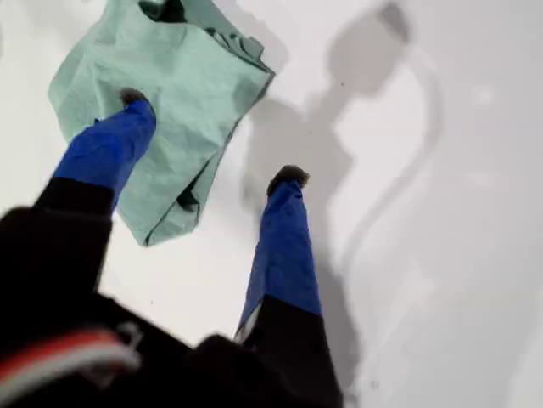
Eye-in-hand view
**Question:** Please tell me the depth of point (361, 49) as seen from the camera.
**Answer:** 26.2 cm

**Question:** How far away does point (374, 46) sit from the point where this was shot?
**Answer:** 25.9 cm

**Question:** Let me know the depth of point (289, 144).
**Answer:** 29.0 cm

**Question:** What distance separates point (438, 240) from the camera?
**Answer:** 28.3 cm

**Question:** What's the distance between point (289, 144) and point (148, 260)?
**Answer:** 15.7 cm

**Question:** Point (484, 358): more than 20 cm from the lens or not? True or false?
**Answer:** true

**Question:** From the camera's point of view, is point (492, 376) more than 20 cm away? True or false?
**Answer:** true

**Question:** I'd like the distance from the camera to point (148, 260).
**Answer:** 34.9 cm

